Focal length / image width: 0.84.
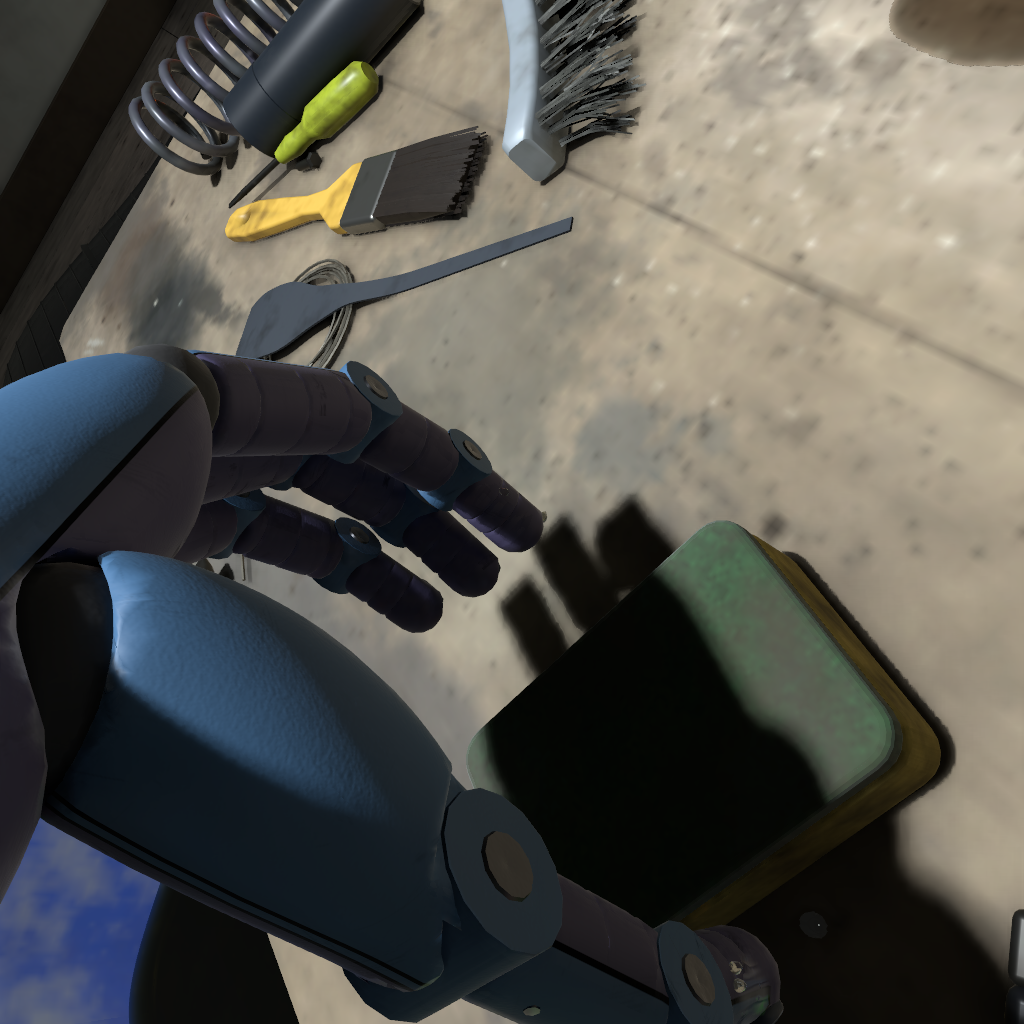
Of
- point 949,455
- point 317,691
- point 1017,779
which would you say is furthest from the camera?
point 949,455

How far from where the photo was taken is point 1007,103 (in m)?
0.22

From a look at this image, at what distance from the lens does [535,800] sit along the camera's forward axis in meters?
0.21

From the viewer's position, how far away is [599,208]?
0.31 m

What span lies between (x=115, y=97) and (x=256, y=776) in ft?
6.73

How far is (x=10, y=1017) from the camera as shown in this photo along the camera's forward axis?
639 mm

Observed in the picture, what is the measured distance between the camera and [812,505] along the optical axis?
0.718 ft

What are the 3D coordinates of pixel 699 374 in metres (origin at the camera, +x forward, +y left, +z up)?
(0.256, -0.055, 0.041)

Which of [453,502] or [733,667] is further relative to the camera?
[453,502]

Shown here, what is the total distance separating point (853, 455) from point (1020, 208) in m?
0.07

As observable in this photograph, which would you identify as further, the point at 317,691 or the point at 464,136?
the point at 464,136

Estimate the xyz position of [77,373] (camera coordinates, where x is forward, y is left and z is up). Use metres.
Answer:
(0.109, 0.055, 0.017)

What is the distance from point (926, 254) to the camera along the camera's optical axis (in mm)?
220

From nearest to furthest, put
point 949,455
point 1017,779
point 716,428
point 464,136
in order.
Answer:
point 1017,779 < point 949,455 < point 716,428 < point 464,136

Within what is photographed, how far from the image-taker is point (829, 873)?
189 millimetres

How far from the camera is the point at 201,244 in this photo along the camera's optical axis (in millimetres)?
555

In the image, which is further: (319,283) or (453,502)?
(319,283)

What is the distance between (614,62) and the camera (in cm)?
32.4

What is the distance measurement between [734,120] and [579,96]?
58 mm

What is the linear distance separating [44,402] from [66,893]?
0.71m

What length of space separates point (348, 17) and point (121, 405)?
413 mm

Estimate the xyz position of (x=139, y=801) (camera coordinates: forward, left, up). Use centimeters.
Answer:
(8.0, 3.4, -2.7)

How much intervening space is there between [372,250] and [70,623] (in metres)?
0.35
